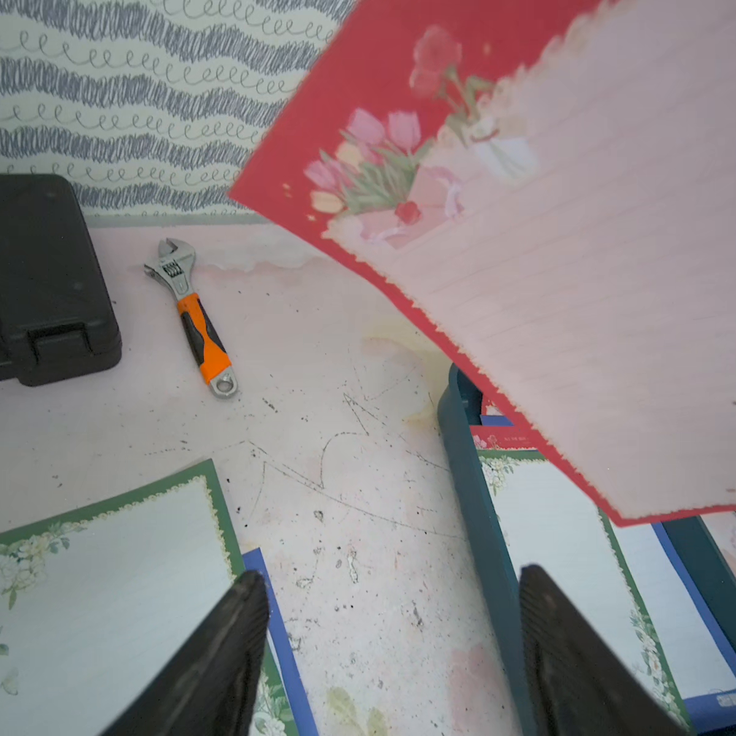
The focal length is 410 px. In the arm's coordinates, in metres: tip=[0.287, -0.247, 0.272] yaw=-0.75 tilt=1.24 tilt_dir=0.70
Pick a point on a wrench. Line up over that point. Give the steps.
Wrench: at (194, 320)
Going straight down, the gripper lands at: (264, 705)
Error right in the picture ≈ -0.128 m
Error up in the picture ≈ 0.276 m
Picture right, in the arm's axes = (cos(yaw), sin(yaw)) = (cos(-0.75), sin(-0.75)) = (0.732, -0.682)
Picture up, in the arm's axes = (-sin(yaw), cos(yaw)) = (0.682, 0.732)
Move = error right · picture right + error up · picture up = -0.128 · (0.732, -0.682) + 0.276 · (0.682, 0.732) = (0.095, 0.289) m
New position = tip + move = (0.287, -0.247) + (0.095, 0.289) = (0.382, 0.042) m
Length of the move = √(0.095² + 0.289²) = 0.304 m
Lined up before the move (within 0.02 m)? 0.304 ≥ 0.02, so no
